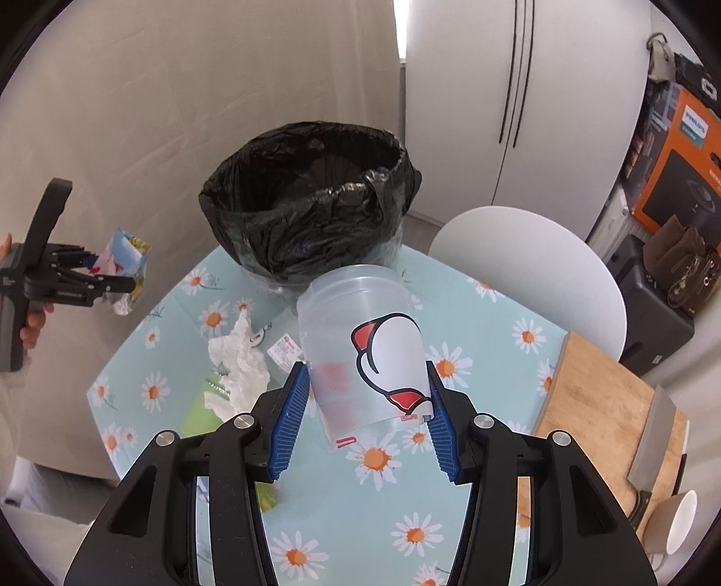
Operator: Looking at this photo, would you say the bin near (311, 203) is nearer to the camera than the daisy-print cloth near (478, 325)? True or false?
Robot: true
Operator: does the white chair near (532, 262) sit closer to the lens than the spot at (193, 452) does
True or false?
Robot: false
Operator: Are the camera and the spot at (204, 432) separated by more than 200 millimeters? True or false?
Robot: true
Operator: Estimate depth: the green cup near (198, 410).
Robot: 269 millimeters
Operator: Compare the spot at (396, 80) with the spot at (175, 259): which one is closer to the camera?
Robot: the spot at (175, 259)
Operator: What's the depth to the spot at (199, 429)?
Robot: 258 millimeters
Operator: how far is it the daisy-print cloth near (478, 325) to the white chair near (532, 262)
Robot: 159 millimeters
